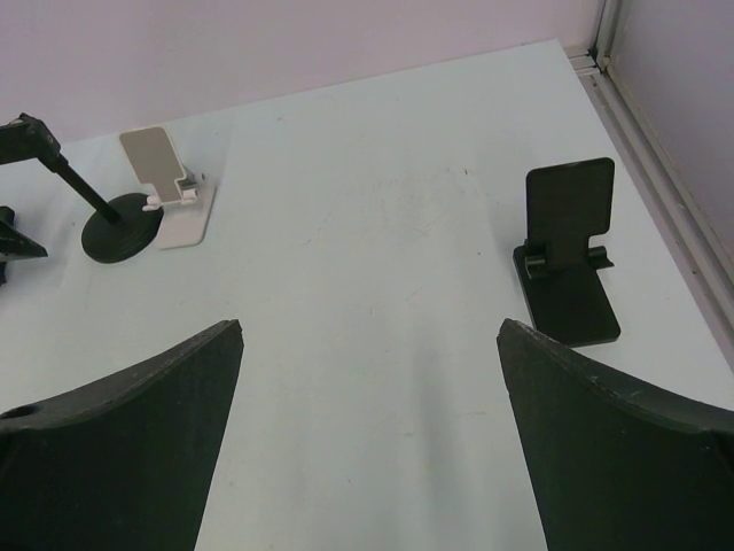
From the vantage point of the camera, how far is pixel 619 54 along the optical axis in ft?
2.041

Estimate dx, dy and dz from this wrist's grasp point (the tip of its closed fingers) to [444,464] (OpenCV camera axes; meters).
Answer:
(0.061, 0.136, 0.218)

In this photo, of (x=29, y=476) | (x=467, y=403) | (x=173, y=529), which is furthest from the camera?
(x=467, y=403)

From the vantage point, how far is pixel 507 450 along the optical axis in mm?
364

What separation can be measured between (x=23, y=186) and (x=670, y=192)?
92.5cm

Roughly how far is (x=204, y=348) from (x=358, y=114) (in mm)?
578

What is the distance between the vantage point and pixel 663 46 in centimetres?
52.2

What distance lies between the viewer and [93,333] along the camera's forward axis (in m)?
0.517

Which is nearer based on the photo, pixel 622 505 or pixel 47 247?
pixel 622 505

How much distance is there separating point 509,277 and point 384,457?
0.693ft

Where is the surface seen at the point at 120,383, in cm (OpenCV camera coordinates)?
(-5.2, 2.2, 9.1)

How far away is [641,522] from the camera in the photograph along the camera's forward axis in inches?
2.85

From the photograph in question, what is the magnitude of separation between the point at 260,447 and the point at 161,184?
1.120 ft

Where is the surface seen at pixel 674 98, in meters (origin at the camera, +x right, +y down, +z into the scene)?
(0.352, -0.209, 0.515)

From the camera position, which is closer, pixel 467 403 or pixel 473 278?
pixel 467 403

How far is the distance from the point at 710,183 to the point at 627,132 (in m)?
0.120

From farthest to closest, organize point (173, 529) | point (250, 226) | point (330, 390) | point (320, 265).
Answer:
point (250, 226) > point (320, 265) > point (330, 390) > point (173, 529)

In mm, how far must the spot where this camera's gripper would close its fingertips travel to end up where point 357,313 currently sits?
313

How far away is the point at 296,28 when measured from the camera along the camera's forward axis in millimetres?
616

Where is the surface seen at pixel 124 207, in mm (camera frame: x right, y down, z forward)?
(-334, -96, 599)

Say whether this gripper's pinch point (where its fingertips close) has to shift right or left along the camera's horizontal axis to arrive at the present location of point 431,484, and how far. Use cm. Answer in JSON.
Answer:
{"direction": "right", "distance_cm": 4.9}

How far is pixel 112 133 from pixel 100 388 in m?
0.798

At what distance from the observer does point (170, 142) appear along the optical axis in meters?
0.516

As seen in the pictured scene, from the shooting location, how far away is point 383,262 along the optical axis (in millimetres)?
490

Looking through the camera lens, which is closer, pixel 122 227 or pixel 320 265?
pixel 320 265

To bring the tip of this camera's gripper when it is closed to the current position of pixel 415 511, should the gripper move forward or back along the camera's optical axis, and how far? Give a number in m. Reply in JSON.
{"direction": "forward", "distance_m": 0.204}

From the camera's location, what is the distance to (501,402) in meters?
0.385
